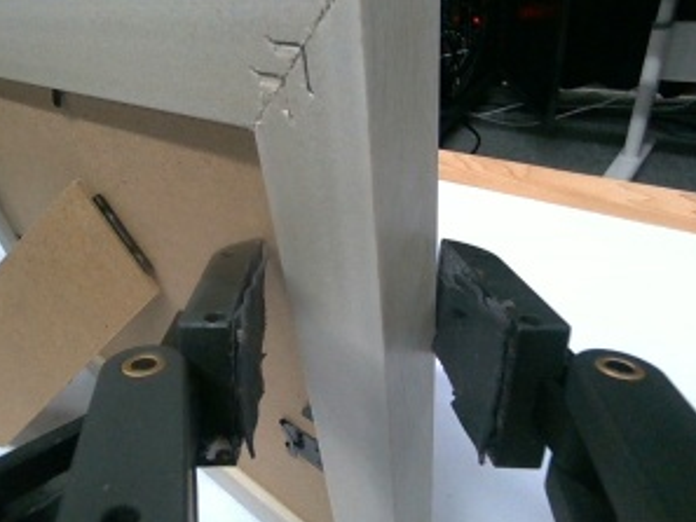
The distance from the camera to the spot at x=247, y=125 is 8 cm.
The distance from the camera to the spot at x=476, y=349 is 9 cm.
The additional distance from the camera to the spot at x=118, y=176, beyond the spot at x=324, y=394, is 5 cm.
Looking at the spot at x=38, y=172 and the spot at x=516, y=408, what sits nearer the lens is the spot at x=516, y=408.
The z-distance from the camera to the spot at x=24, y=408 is 21 cm.
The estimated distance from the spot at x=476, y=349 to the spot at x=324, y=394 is 4 cm.
